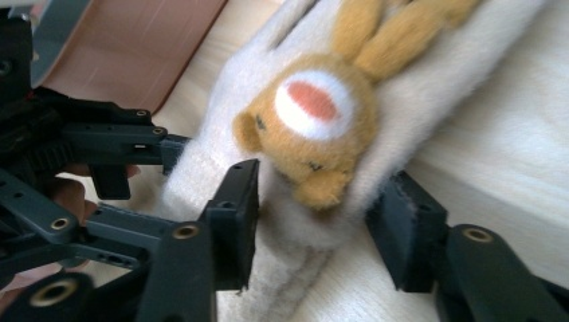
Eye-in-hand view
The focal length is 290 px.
Which is nearest the camera out of the point at <412, 209> and the point at <122, 109>?
Answer:
The point at <412, 209>.
What is the distance between the point at <44, 34> and the point at <122, 109>, measured point to point?
Answer:
2.4 inches.
If you measured from the camera, would the point at <44, 34> or the point at <520, 46> be closer?
Answer:
The point at <520, 46>.
does the camera sit more than 9 inches from the point at <313, 297>
(Y/N)
Answer:
N.
Distance of the point at <297, 125> from the lens?
Answer:
3.9 inches.
